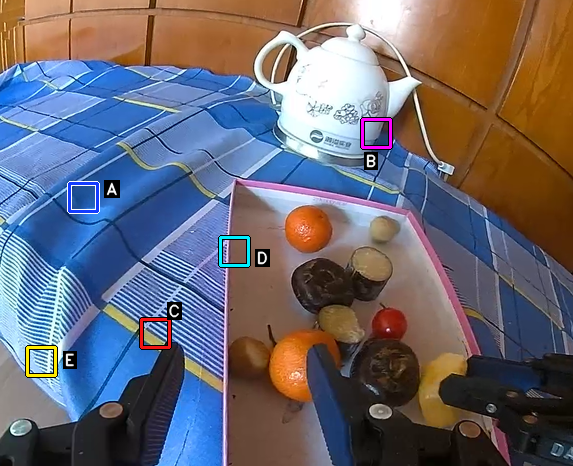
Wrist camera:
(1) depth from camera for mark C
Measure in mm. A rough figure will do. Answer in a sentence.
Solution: Mark C is at a depth of 175 mm.
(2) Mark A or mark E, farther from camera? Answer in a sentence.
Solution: Given mark A and mark E, the farther one from the lens is mark A.
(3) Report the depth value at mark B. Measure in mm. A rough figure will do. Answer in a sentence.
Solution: The distance from the camera to mark B is 426 mm.
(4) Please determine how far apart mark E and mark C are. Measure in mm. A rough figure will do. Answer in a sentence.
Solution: Measured in 3D, the distance from mark E to mark C is 93 mm.
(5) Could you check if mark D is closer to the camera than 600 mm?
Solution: Yes
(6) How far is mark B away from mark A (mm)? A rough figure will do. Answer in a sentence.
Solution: A string stretched from mark B to mark A would measure 380 mm.
